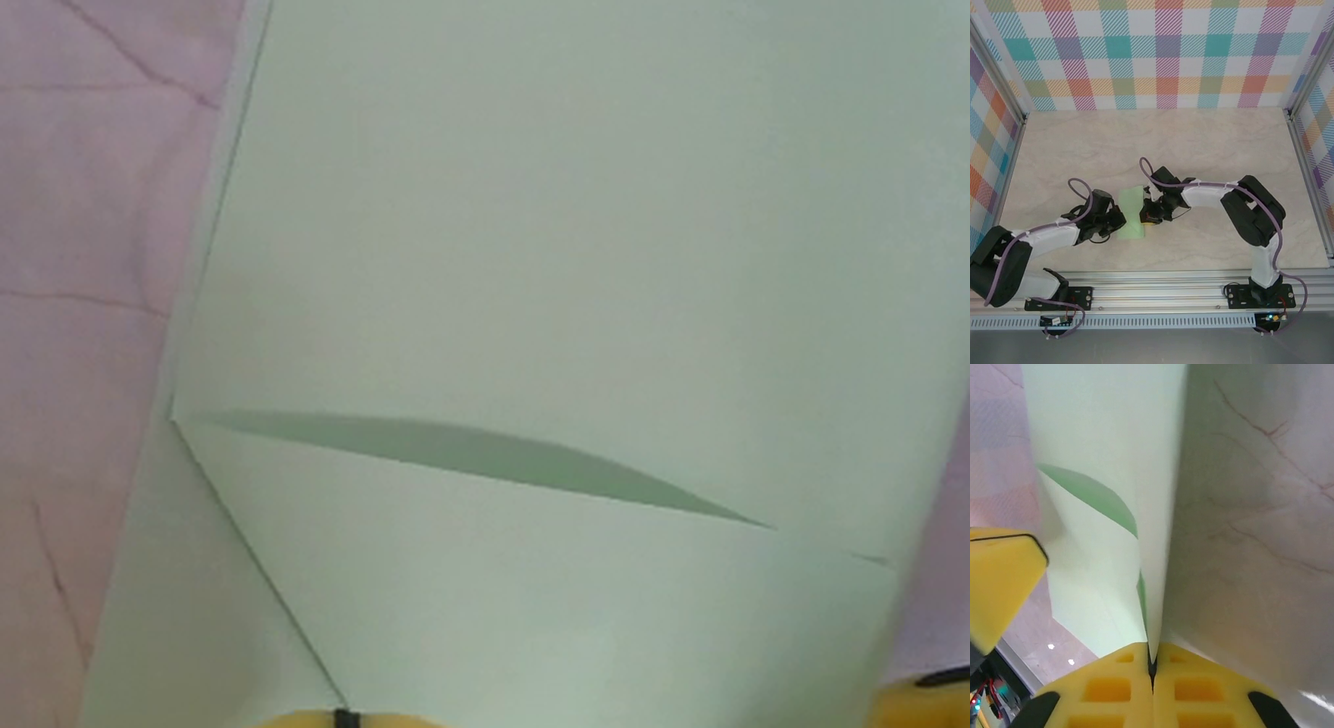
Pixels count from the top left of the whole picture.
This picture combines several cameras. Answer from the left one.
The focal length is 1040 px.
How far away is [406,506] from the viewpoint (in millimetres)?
104

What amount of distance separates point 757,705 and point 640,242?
61mm

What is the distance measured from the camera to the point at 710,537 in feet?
0.429

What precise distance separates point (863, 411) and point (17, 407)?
0.112 metres

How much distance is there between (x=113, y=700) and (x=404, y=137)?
0.192ft

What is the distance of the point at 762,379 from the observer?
0.441 ft

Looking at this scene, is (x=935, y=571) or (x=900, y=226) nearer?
(x=900, y=226)

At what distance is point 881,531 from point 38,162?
125 millimetres

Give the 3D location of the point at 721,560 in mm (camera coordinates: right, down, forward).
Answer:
(29, 24, 132)

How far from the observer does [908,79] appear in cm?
14.7

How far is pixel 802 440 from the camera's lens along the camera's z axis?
140 millimetres

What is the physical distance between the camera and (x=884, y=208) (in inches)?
5.75

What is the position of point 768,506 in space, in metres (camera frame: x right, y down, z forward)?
(0.036, 0.018, 0.137)

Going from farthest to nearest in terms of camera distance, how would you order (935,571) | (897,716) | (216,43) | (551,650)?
1. (935,571)
2. (897,716)
3. (551,650)
4. (216,43)

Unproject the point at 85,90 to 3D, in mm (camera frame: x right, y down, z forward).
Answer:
(-32, -22, 80)

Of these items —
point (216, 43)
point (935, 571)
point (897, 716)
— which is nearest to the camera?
point (216, 43)

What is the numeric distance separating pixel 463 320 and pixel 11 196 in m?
0.046

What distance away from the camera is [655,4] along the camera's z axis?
0.384 feet

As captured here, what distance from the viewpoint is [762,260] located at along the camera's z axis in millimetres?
132

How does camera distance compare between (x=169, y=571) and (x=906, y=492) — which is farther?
(x=906, y=492)

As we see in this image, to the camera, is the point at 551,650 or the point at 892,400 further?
the point at 892,400

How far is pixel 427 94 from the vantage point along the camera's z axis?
3.96 inches

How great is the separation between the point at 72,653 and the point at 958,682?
0.118m
